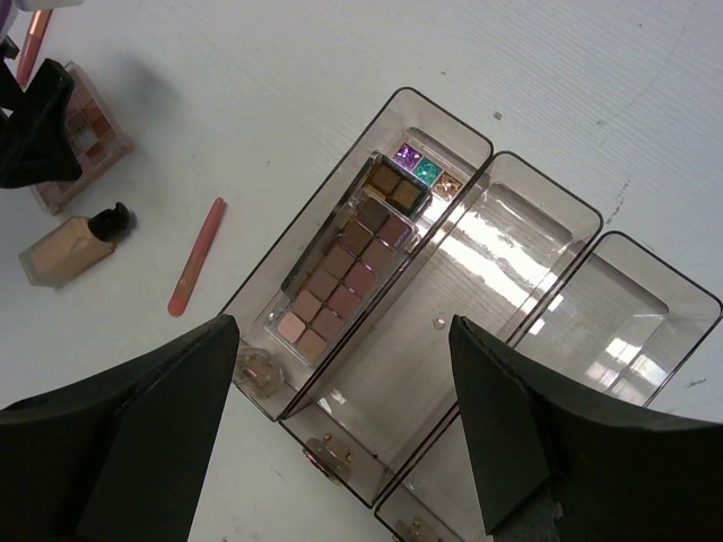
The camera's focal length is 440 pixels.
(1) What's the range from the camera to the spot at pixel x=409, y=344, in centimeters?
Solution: roughly 33.7 cm
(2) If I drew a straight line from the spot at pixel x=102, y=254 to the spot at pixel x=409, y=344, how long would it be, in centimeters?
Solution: roughly 27.9 cm
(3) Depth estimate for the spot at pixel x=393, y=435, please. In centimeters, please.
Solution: roughly 33.3 cm
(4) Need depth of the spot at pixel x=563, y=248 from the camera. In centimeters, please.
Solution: roughly 32.1 cm
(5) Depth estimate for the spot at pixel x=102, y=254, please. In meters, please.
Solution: roughly 0.387 m
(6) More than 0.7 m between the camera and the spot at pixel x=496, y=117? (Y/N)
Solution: N
